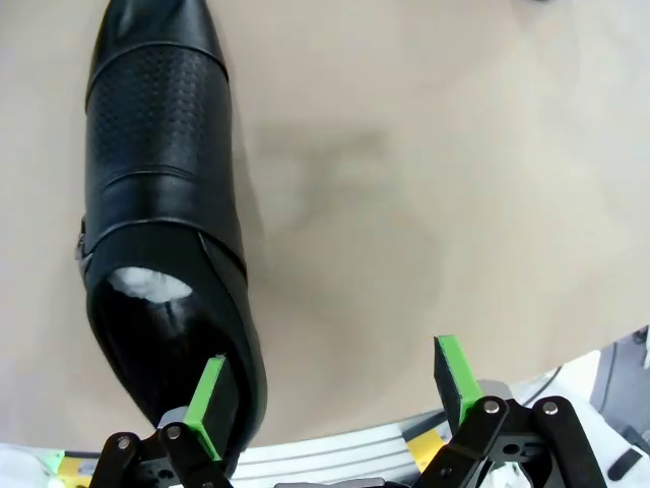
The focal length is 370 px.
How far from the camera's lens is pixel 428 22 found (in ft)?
0.662

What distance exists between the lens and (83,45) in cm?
17.0

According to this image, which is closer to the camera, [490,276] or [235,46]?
[235,46]

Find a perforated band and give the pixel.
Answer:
[164,203]

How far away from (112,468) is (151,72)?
0.155 m

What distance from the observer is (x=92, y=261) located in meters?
0.120

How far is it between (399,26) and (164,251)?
19.3cm

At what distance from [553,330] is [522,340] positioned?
36mm

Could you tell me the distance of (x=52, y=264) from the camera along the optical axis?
0.199 meters

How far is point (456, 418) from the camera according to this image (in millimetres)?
98

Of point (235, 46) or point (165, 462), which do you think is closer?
point (165, 462)

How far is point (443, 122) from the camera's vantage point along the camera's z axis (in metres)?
0.219

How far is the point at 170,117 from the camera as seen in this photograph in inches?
5.49

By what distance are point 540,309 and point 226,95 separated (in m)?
0.278

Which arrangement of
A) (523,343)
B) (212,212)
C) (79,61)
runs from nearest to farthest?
1. (212,212)
2. (79,61)
3. (523,343)

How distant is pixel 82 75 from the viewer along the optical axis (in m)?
0.175

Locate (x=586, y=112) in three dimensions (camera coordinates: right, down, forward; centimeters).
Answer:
(21.2, -11.3, 23.4)

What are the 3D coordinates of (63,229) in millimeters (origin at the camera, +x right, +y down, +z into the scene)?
(-171, -14, 195)
